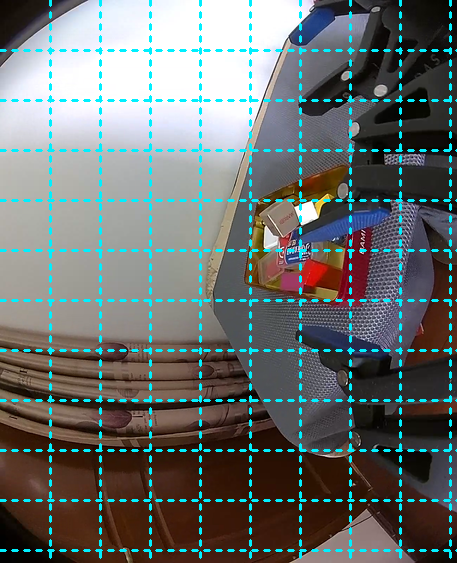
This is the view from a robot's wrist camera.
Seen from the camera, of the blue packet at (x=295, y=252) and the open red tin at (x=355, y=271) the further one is the blue packet.
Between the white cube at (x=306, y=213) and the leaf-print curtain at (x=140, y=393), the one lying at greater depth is the leaf-print curtain.
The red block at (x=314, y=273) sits 26.7 centimeters from the camera.
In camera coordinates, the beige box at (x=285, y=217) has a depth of 33.0 centimeters.
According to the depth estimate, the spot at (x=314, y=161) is 36.2 centimeters from the camera.
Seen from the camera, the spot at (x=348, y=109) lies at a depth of 27.1 centimeters.
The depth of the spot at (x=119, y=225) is 63.0 centimeters.
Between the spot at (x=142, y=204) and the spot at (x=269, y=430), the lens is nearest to the spot at (x=142, y=204).
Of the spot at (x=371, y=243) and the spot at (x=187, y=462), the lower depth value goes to the spot at (x=371, y=243).
